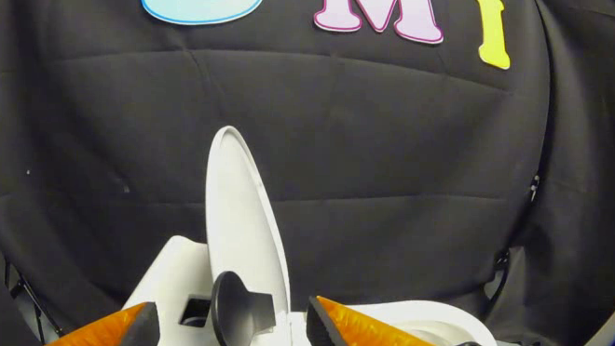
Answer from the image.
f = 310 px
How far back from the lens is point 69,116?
About 54.1 cm from the camera.
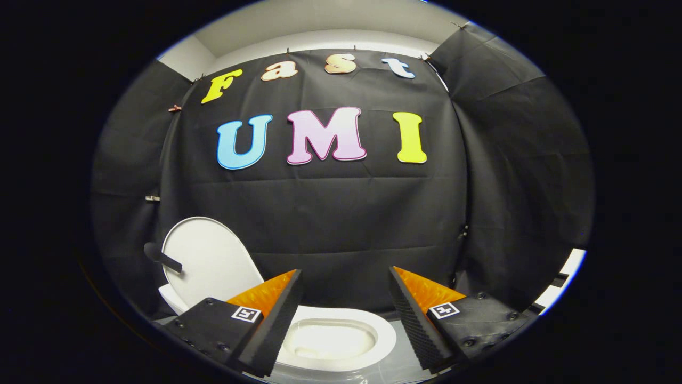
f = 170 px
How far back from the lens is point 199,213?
About 68.3 cm from the camera.
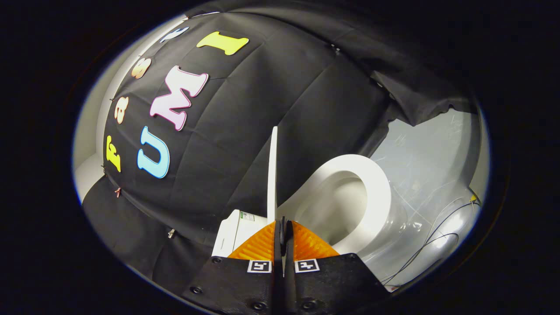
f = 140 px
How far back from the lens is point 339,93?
About 61.7 cm from the camera.
